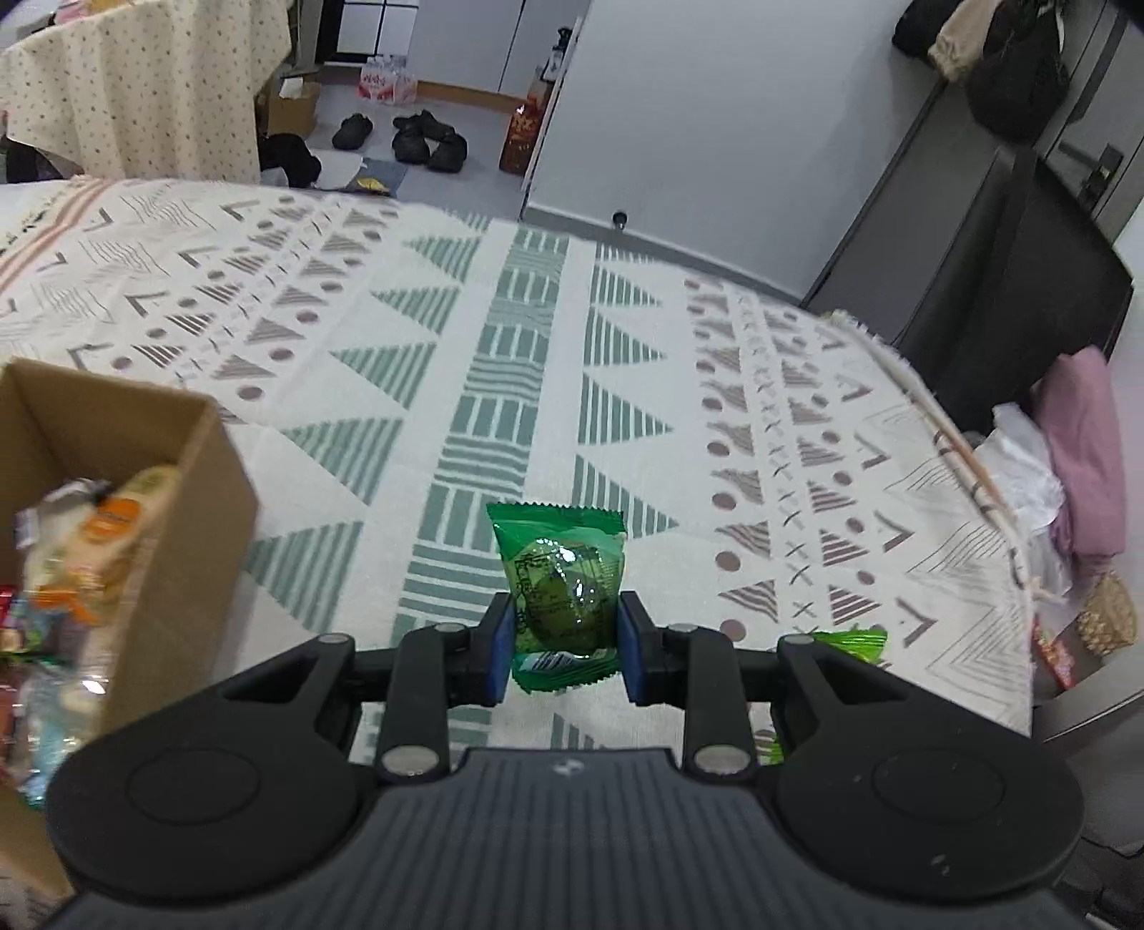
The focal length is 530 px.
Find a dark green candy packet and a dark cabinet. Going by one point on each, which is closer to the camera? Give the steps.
Dark green candy packet: pixel (561, 573), depth ≈ 13.8 cm
Dark cabinet: pixel (987, 285), depth ≈ 45.0 cm
Depths: 13.8 < 45.0
Answer: dark green candy packet
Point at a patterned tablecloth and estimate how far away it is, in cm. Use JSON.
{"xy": [500, 400], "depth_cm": 35.4}
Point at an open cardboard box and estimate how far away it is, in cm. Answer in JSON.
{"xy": [192, 501], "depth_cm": 16.1}
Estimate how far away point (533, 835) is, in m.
0.047
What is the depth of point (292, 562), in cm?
24.2
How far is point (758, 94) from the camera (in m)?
1.039
